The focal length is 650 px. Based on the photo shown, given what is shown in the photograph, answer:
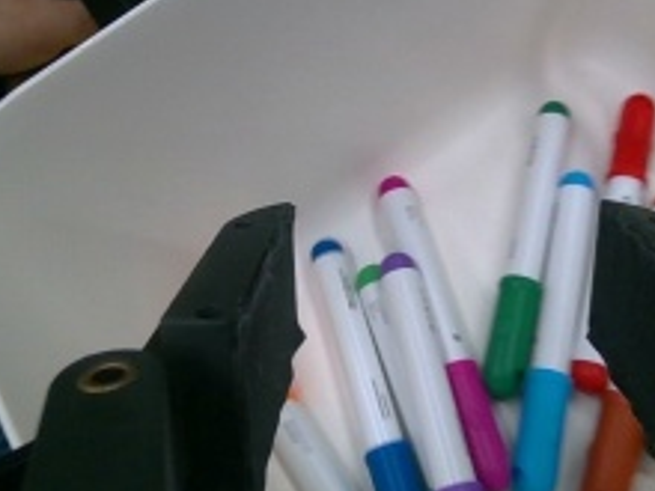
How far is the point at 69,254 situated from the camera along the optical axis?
0.198 metres

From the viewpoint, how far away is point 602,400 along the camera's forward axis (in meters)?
0.234

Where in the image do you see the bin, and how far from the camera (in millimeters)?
[209, 72], 200 millimeters

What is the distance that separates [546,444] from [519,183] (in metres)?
0.113

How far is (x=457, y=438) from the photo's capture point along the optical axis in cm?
22.9

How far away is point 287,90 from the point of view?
0.739ft

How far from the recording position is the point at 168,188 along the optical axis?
0.738ft

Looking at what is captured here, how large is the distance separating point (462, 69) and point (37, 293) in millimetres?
185

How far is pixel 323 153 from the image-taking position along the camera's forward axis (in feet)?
0.853

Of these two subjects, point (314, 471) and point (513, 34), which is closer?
point (314, 471)

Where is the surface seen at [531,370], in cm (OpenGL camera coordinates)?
(7.6, -4.7, -23.8)

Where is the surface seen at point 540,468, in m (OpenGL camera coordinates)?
(0.075, -0.078, -0.225)

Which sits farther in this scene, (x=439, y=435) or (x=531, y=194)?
(x=531, y=194)

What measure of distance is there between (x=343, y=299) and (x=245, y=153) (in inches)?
2.83

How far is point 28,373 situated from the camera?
14.8cm

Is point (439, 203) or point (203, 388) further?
point (439, 203)

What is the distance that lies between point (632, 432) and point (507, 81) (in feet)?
0.519

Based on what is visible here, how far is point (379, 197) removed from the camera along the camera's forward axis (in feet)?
0.932
